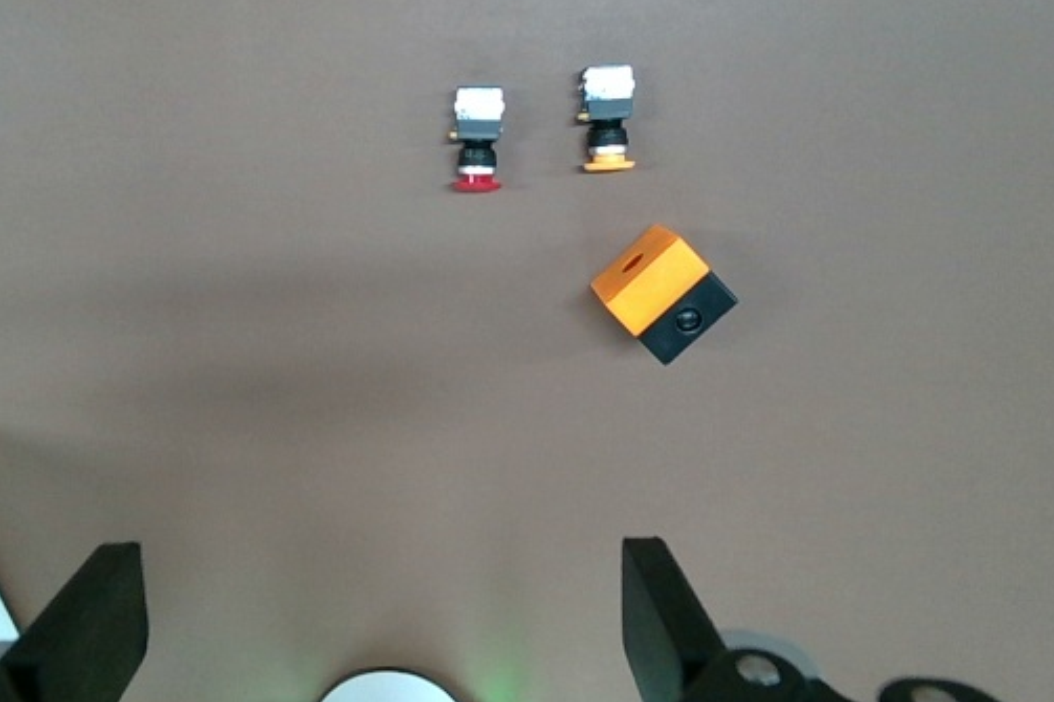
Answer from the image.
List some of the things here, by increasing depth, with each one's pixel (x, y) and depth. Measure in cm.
- small toy figurine: [661, 292]; 57.3 cm
- small toy figurine: [608, 93]; 59.6 cm
- small toy figurine: [478, 110]; 60.1 cm

